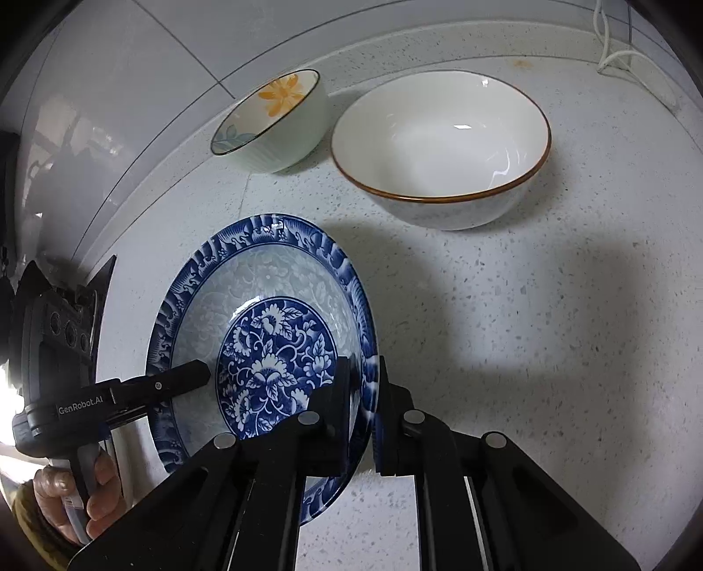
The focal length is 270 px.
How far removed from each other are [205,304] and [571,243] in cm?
24.8

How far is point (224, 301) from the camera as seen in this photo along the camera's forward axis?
0.169 m

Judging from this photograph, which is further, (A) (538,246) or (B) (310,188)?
(B) (310,188)

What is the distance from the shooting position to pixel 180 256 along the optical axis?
11.35 inches

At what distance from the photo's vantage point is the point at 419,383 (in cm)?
14.3

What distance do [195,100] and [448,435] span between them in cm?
47.4

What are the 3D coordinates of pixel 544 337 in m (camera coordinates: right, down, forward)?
(0.107, 0.022, 0.121)

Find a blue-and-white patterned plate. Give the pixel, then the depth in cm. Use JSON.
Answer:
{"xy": [271, 316], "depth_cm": 16.7}

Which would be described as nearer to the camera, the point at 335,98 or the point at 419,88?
the point at 419,88

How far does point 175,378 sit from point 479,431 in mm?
186

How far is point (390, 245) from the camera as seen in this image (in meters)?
0.178

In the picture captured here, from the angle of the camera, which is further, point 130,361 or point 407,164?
point 130,361

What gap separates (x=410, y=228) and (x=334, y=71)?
0.263m

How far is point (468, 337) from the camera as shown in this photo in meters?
0.140

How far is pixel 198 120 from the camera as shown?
30.8 cm

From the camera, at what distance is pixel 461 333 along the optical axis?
14.3 cm

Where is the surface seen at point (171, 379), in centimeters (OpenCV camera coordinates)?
(-11.7, 5.4, 14.0)

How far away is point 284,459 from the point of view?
6.0cm

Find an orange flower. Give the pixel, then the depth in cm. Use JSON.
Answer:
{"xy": [281, 95], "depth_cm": 24.0}
